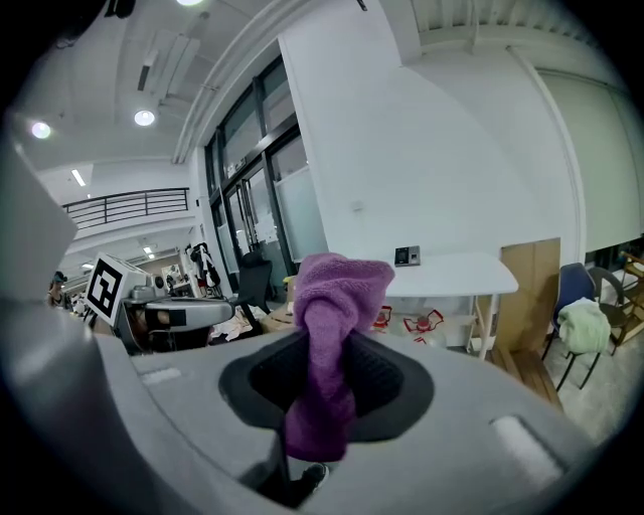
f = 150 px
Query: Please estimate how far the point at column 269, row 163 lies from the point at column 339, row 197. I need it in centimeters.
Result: 160.2 cm.
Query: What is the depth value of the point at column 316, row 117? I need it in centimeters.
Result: 126.0 cm.
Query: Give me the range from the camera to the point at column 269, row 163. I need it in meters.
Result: 2.153 m.
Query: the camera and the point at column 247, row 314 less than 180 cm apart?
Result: Yes.
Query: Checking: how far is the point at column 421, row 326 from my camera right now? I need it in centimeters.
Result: 69.6 cm.
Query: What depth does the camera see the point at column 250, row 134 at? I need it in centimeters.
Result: 232.7 cm.
